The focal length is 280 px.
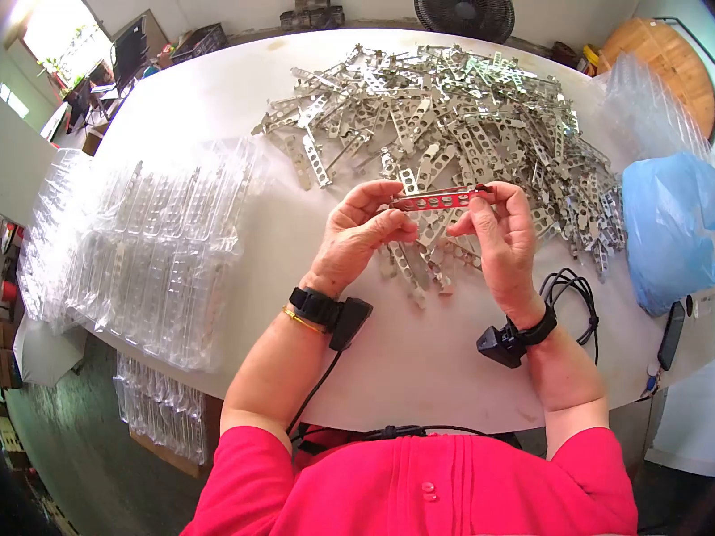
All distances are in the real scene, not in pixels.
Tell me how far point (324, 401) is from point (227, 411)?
0.14 m

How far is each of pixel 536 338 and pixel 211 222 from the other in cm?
44.7

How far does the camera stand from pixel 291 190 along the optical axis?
42.9 centimetres

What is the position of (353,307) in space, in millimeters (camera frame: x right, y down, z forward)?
(-5, 48, 335)

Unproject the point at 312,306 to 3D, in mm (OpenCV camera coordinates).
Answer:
(-54, 46, 323)

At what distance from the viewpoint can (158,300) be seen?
33.7 centimetres

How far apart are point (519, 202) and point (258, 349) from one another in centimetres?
34.3

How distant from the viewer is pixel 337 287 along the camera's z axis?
34.1 cm

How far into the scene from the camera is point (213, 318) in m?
0.35

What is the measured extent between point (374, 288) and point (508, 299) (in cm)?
18.5

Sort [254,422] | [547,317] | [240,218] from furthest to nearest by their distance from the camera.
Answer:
[240,218] > [254,422] > [547,317]

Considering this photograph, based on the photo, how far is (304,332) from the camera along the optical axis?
32.1 centimetres

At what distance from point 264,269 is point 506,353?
0.37 meters

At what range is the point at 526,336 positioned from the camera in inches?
10.39

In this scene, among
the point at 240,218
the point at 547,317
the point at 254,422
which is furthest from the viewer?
the point at 240,218

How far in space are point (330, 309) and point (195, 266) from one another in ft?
0.69

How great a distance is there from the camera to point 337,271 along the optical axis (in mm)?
325

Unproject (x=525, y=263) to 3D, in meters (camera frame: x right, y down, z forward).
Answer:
(0.175, -0.003, 0.248)

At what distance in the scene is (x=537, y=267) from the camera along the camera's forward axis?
370 mm

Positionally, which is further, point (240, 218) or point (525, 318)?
point (240, 218)

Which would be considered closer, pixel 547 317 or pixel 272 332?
pixel 547 317

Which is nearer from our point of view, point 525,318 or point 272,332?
point 525,318

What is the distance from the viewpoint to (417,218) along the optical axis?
0.38m
